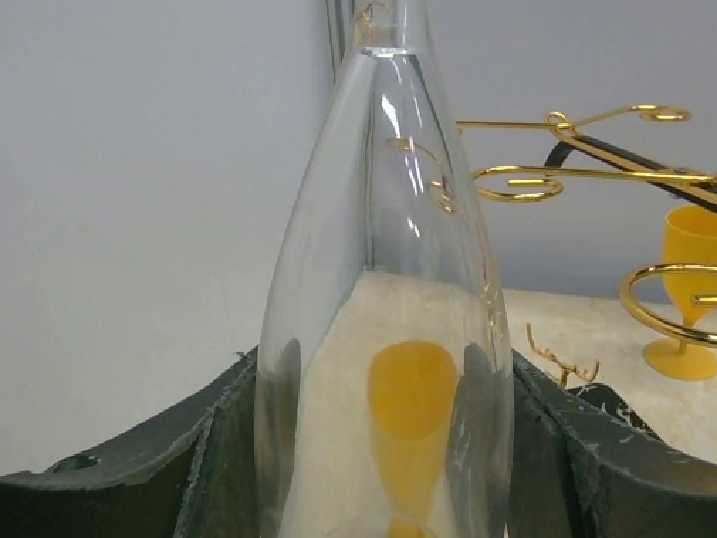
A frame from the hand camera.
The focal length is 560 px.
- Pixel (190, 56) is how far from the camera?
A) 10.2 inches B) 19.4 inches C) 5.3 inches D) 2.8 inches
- B
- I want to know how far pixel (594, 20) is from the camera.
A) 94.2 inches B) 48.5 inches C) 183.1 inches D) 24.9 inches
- D
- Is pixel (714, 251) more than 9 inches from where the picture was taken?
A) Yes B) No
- A
